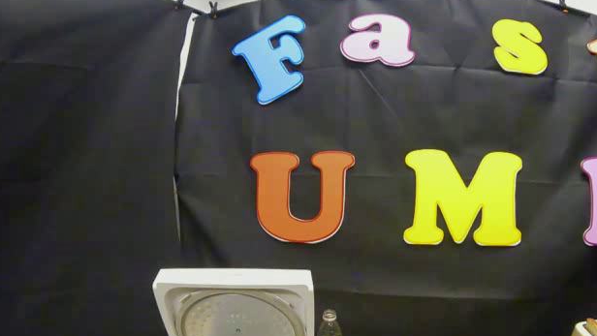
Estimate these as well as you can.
Prompt: Depth estimate for the spot at [466, 13], please. I need it in m. Roughly is fine. Number only.
Response: 0.75

Prompt: Depth estimate for the spot at [392, 297], please. I need it in m. Roughly is fine. Number only.
Response: 0.76

Prompt: Depth estimate for the spot at [179, 181], please. I need it in m. Roughly is fine. Number only.
Response: 0.97

Prompt: Depth estimate for the spot at [259, 68], please. I need it in m. Roughly is fine. Number only.
Response: 0.96

